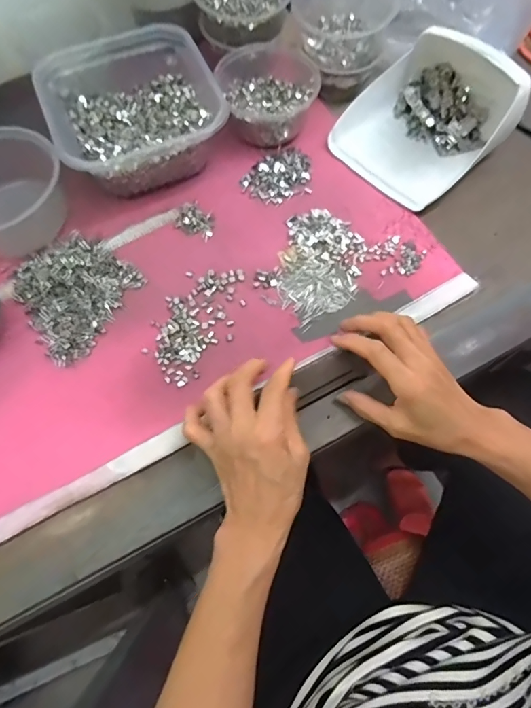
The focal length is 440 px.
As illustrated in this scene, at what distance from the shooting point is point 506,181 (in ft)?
1.652

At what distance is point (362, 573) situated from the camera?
550 mm

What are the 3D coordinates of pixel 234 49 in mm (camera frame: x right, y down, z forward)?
(-36, -357, 515)

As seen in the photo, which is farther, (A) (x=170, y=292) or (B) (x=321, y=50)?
(B) (x=321, y=50)

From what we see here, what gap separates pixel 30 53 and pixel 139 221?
25.2 cm

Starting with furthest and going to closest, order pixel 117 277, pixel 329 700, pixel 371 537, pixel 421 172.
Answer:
1. pixel 371 537
2. pixel 421 172
3. pixel 117 277
4. pixel 329 700

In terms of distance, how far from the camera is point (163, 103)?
1.669 feet

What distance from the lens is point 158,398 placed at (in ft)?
1.330

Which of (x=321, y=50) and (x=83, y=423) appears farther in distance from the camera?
(x=321, y=50)

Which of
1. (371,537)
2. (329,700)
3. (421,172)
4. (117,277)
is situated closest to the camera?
(329,700)

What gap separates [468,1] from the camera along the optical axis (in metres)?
0.556

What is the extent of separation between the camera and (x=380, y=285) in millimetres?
449

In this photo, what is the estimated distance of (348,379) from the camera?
0.401m

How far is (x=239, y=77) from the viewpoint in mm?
514

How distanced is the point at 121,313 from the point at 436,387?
0.302 m

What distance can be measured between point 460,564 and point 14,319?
576 millimetres

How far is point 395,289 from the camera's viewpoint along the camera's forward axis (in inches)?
17.57

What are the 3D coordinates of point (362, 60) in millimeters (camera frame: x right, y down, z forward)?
(116, -349, 521)

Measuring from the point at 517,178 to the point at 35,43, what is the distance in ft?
1.909

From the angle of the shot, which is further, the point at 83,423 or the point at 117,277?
the point at 117,277

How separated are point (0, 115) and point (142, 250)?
297 millimetres

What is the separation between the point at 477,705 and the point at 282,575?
0.948 feet

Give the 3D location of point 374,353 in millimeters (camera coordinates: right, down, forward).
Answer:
(91, 0, 365)
